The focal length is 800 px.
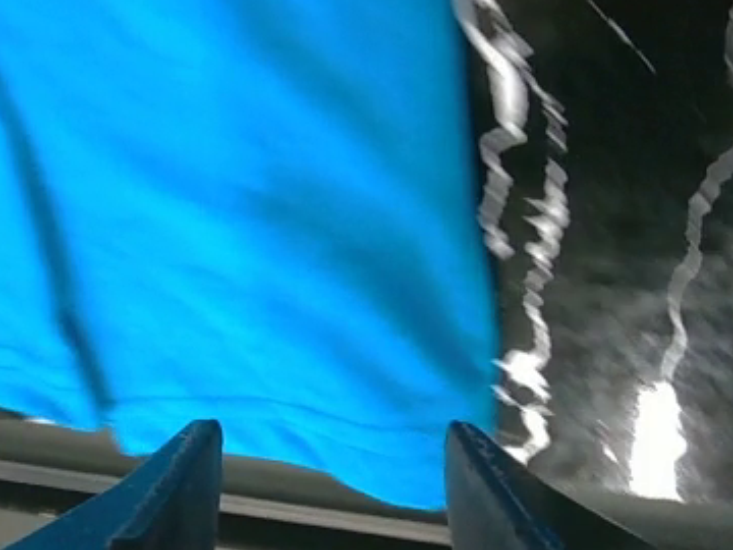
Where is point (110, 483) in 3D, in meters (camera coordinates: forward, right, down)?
(0.248, -0.082, 0.067)

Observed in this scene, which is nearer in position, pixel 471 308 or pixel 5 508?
pixel 471 308

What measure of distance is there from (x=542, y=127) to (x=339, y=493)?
0.12m

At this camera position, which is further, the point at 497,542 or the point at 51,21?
the point at 51,21

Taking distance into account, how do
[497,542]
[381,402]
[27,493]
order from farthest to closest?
[27,493] → [381,402] → [497,542]

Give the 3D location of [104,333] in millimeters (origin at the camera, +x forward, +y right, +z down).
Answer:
(195, -65, 14)

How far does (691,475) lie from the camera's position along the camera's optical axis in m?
0.17

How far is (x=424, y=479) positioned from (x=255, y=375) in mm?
46

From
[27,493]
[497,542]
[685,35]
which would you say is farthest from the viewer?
[27,493]

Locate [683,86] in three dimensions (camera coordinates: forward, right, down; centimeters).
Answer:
(13.4, 5.2, -3.1)

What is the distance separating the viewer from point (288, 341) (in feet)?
0.58

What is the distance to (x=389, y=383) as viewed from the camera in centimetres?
17.3

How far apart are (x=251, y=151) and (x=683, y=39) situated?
0.257ft

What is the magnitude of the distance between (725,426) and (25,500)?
0.732 feet

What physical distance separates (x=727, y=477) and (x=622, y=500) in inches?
1.00

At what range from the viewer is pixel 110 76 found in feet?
0.52

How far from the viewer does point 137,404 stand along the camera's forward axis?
20.1cm

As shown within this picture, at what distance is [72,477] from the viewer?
25.4 cm

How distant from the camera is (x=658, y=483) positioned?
0.18 m

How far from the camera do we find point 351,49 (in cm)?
14.2

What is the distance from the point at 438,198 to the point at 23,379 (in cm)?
12.8

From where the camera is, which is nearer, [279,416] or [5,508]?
[279,416]

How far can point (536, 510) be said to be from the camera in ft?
0.32
